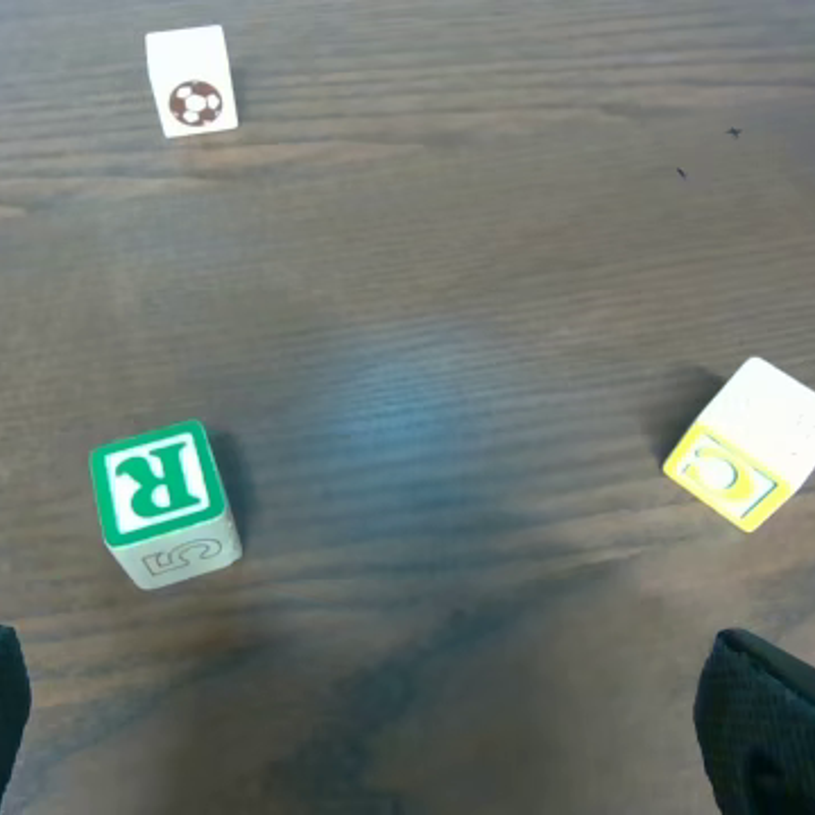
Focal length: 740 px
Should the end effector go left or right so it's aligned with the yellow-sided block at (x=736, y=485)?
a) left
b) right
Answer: b)
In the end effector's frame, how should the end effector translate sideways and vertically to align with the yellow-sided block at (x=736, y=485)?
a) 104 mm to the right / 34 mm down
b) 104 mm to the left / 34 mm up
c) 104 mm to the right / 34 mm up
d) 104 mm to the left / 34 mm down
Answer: a)
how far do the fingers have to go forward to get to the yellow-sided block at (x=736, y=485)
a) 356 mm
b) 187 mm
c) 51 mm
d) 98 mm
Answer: d)
